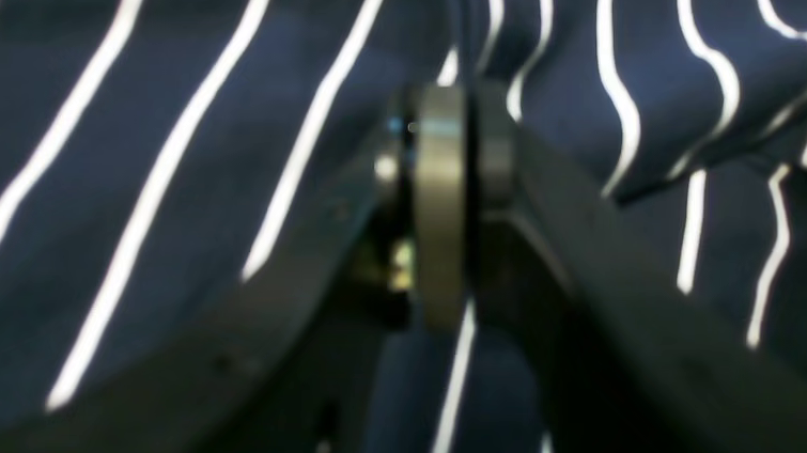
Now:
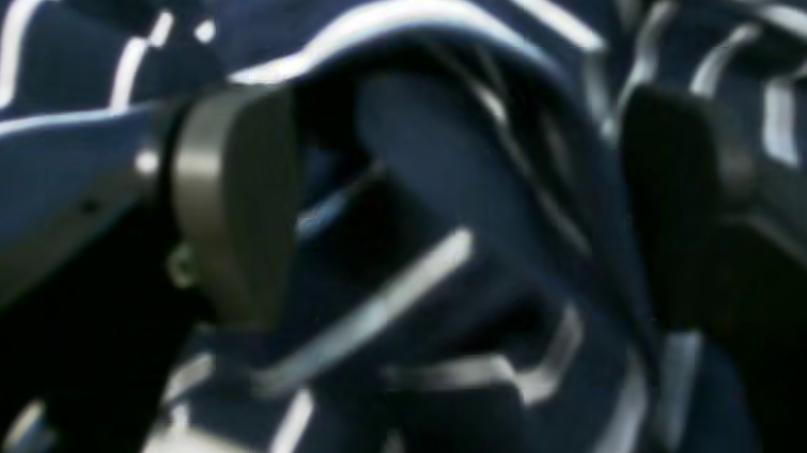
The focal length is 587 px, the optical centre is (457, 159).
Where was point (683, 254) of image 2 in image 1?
on the gripper
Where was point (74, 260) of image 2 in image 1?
on the gripper
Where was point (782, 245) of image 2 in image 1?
on the gripper
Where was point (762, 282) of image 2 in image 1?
on the gripper
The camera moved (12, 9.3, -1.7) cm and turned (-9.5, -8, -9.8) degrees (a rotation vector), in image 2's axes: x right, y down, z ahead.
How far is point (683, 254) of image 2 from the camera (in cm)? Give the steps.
Match in image 1: it moves with the camera, so can't triangulate
Depth by eye ≈ 8.2 cm
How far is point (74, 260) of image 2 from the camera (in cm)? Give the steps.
Match in image 1: it moves with the camera, so can't triangulate
Depth by eye ≈ 6.4 cm
